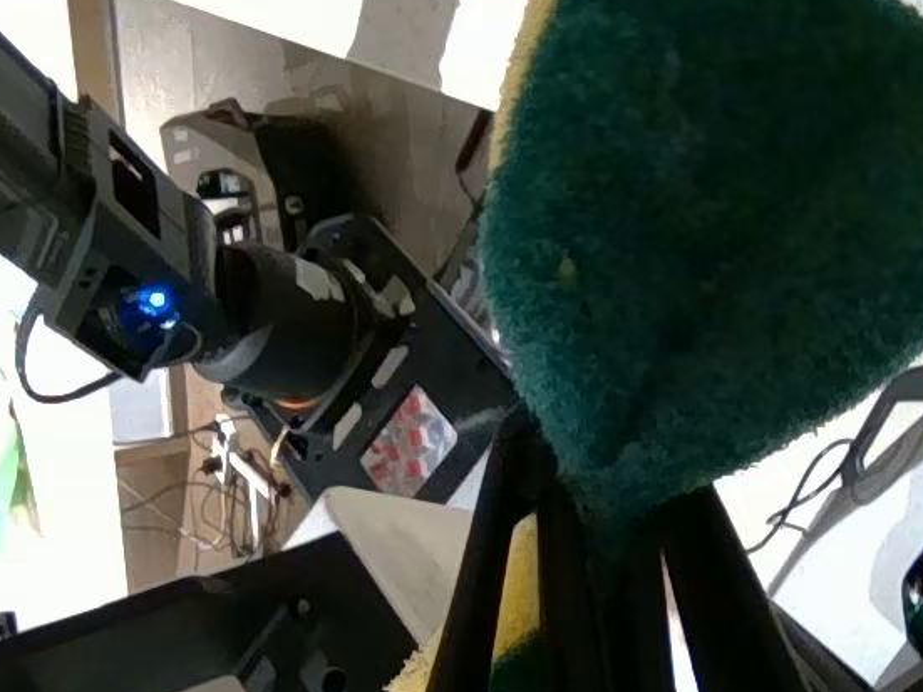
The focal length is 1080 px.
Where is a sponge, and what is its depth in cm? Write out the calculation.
Position in the image: (734, 171)
Edge pixels: (510, 65), (893, 375)
Span in the image = √((893 − 510)² + (375 − 65)²) = 493 px
Physical span ≈ 4.6 cm
Distance = focal length × physical span / span in the image = 1080 × 4.6 / 493 = 10.1 cm
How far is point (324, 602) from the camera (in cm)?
30.8
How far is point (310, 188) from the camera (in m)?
2.239
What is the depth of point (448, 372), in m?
0.619
